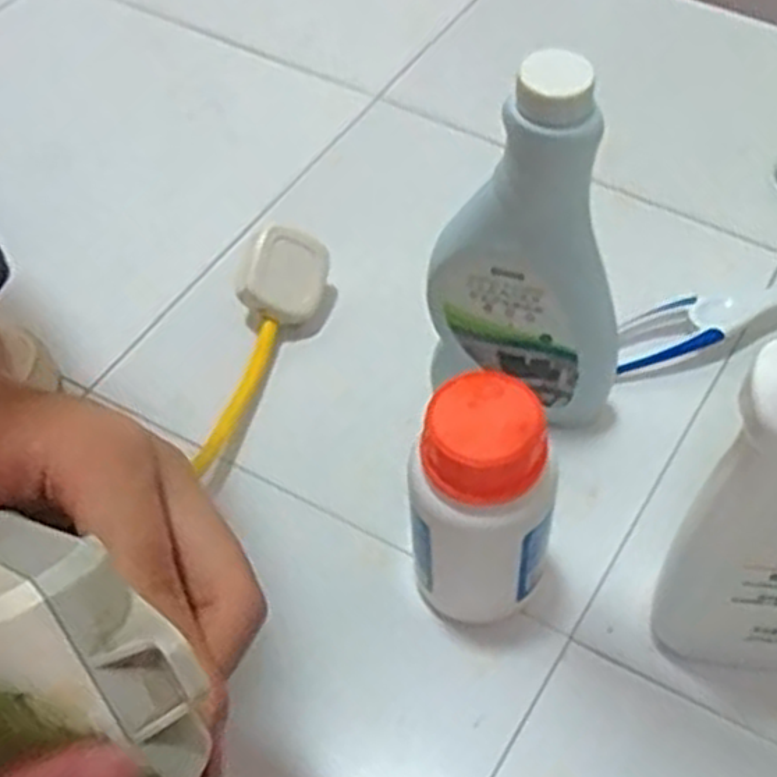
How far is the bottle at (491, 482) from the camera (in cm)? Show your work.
Endpoints: (482, 369), (482, 626)
Actual span: about 11.2 cm
Apparent span = 626 - 369 = 257 px
Focal length: about 980 px
Distance from the camera = focal length * actual span / apparent span = 980 * 11.2 / 257 = 42.7 cm
